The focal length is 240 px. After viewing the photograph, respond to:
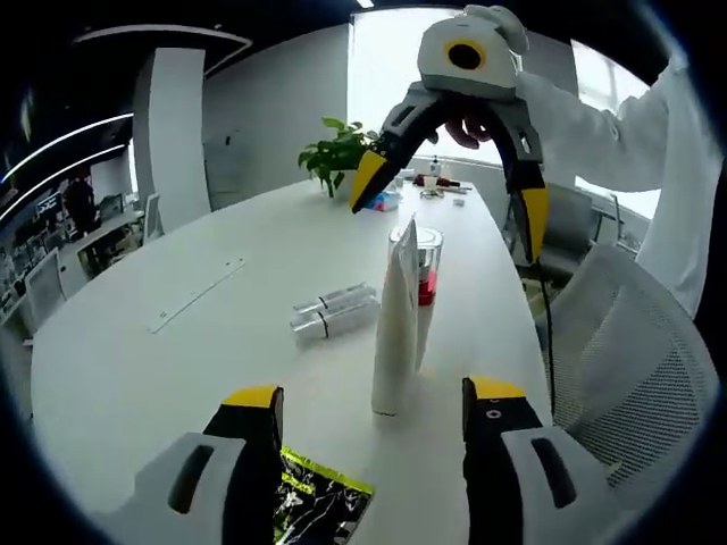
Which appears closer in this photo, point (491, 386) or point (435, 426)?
point (491, 386)

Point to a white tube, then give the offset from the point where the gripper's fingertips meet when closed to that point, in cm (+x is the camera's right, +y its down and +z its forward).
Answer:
(394,324), offset (1.6, -2.4, -0.5)

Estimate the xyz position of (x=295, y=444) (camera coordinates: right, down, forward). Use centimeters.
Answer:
(-6.7, 16.1, 17.6)

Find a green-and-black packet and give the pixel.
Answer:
[312,505]

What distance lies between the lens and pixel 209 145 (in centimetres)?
266.9

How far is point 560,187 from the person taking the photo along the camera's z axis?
4.753ft

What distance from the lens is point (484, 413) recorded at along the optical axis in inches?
2.77

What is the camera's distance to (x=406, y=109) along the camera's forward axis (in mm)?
167

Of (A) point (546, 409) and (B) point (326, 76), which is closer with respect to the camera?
(A) point (546, 409)

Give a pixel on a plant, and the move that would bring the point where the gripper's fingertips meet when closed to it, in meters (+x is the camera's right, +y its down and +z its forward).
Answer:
(335, 165), offset (-0.127, -0.479, 0.769)

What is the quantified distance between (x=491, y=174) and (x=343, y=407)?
2.402m

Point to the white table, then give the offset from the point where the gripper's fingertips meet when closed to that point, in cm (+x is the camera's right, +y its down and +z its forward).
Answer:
[170,363], offset (-27.3, 7.8, 10.9)

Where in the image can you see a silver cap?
[424,270]

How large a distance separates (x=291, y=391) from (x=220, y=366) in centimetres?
10.5

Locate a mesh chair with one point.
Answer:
(619, 363)

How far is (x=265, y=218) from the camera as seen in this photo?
0.777 m

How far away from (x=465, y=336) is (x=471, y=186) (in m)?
1.473

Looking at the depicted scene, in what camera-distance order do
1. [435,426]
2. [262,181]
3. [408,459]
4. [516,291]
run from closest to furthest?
[408,459] → [435,426] → [516,291] → [262,181]

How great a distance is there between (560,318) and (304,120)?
286.4cm

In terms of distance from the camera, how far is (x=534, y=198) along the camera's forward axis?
13.8 centimetres

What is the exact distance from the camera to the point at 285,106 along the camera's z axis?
222.6 cm

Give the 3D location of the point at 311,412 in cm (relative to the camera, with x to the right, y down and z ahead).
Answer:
(-5.7, 14.2, 20.9)

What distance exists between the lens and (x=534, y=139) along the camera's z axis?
13.2cm
